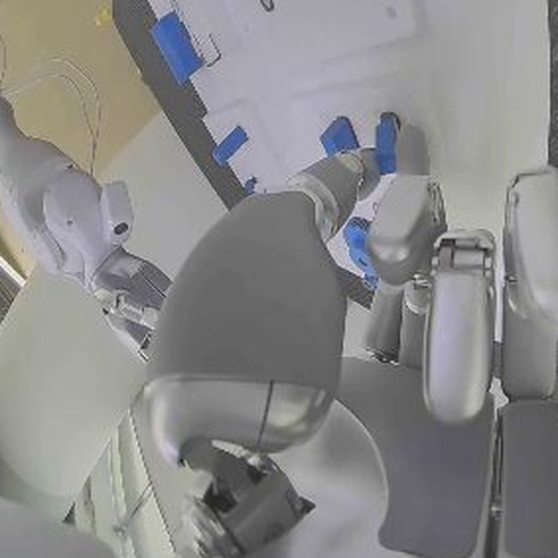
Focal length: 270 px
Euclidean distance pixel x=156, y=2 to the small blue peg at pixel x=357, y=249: 0.34 m.
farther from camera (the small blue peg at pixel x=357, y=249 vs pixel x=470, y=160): The small blue peg at pixel x=357, y=249.
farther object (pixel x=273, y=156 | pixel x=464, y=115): Pixel x=273, y=156.
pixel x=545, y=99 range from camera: 0.05 m.
